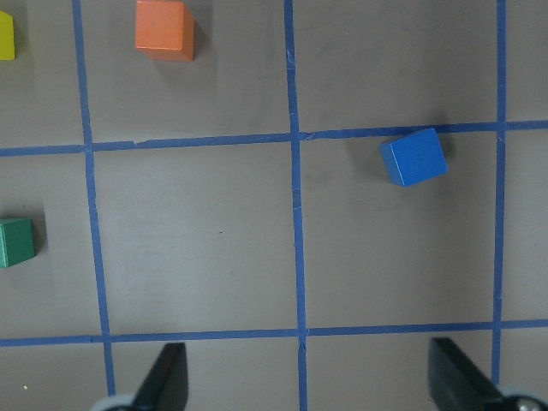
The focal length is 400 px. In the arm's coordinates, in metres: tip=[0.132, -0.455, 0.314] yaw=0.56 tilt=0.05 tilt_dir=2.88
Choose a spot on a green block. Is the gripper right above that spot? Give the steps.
Green block: pixel (15, 230)
Going straight down, the gripper lands at: (296, 239)
Offset right in the image ≈ -0.323 m
Offset up in the image ≈ 0.019 m
Image right, in the arm's axes = (cos(yaw), sin(yaw)) = (cos(0.56), sin(0.56)) = (0.847, 0.531)
Image up, in the arm's axes = (-sin(yaw), cos(yaw)) = (-0.531, 0.847)
Move = offset right × image right + offset up × image up = -0.323 × (0.847, 0.531) + 0.019 × (-0.531, 0.847) = (-0.284, -0.155) m
Target = tip + move = (0.132, -0.455) + (-0.284, -0.155) = (-0.152, -0.610) m
Distance to move = √((-0.284)² + (-0.155)²) = 0.324 m
Lined up (within 0.02 m)? 0.324 ≥ 0.02, so no
